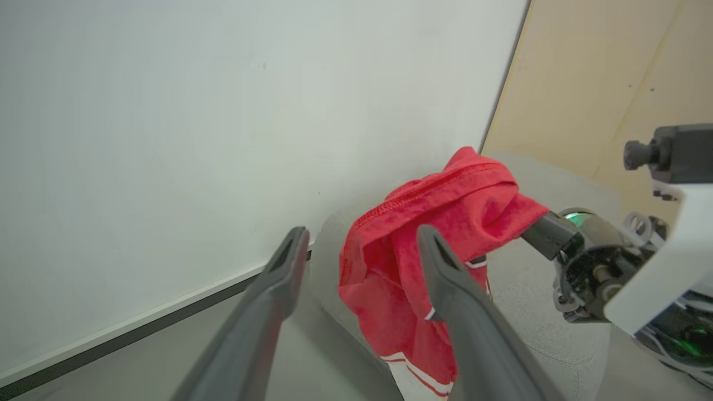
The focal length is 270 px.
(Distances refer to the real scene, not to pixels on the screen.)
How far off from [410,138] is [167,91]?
2.729 feet

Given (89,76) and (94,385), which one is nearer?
(89,76)

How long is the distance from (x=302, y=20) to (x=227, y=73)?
21.3cm

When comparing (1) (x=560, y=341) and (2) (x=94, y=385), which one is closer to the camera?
(1) (x=560, y=341)

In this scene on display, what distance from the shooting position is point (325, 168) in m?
0.825

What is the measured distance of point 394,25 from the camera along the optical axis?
0.786 m

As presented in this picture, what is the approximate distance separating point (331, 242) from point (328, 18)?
1.745 ft

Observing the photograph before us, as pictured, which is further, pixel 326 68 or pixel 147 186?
pixel 326 68

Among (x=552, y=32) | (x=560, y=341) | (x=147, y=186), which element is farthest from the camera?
(x=552, y=32)

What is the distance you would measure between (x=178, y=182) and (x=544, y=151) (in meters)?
1.608

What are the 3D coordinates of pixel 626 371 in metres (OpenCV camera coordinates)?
(0.753, 0.442, 0.707)

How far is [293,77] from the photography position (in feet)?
2.079

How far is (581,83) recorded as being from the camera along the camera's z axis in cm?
120.4

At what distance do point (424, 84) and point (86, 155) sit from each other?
99.5cm

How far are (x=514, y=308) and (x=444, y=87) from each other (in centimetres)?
98.8

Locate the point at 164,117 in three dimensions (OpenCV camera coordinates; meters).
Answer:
(-0.354, -0.177, 0.484)

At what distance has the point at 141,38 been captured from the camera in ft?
1.362

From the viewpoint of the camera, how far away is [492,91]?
149.2 cm

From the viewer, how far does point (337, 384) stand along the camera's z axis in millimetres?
614

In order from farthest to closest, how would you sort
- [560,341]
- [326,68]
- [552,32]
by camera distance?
[552,32]
[326,68]
[560,341]

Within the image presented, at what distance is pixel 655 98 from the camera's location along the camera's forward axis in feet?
3.442

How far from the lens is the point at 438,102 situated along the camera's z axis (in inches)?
44.61

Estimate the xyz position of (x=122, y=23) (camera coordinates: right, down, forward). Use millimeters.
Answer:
(-363, -295, 391)
